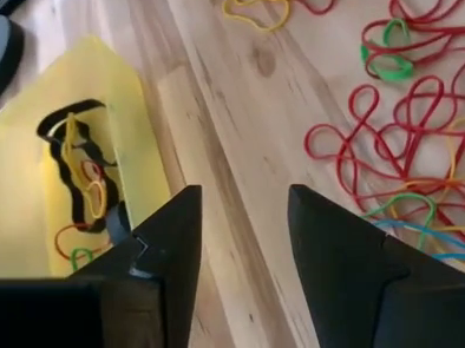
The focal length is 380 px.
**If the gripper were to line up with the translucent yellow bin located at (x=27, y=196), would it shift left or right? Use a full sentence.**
Horizontally, the translucent yellow bin is offset from the gripper to the left.

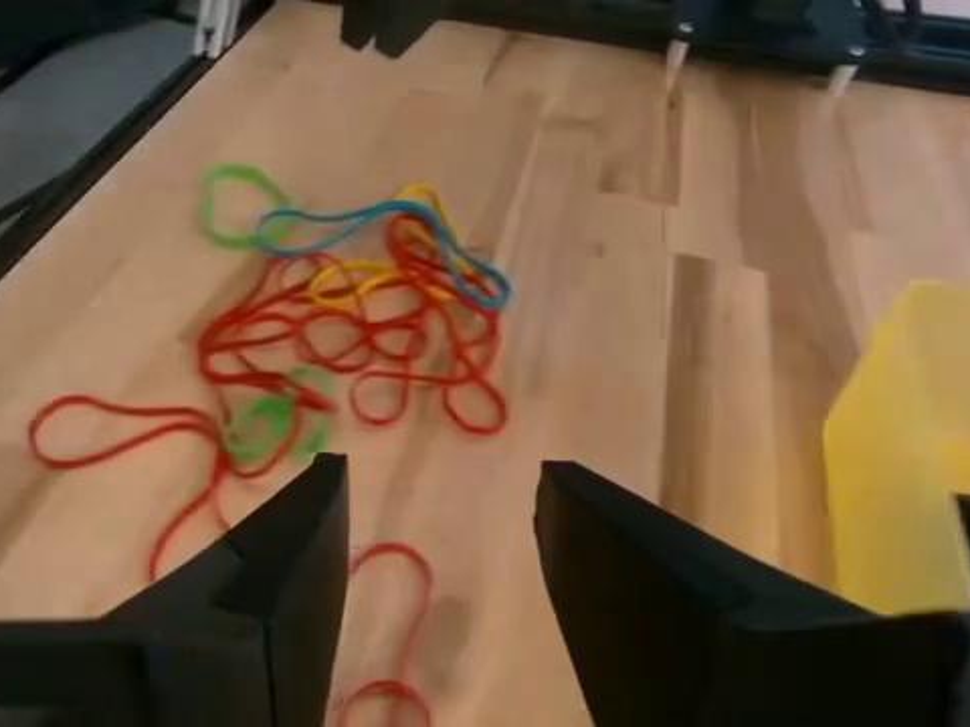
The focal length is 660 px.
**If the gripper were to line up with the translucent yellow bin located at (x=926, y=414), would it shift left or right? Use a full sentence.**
Horizontally, the translucent yellow bin is offset from the gripper to the right.

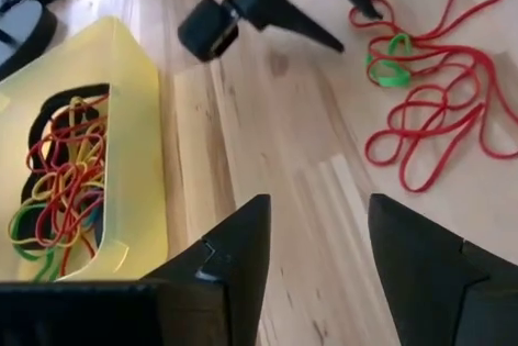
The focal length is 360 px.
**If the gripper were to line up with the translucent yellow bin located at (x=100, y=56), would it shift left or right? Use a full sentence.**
Horizontally, the translucent yellow bin is offset from the gripper to the left.

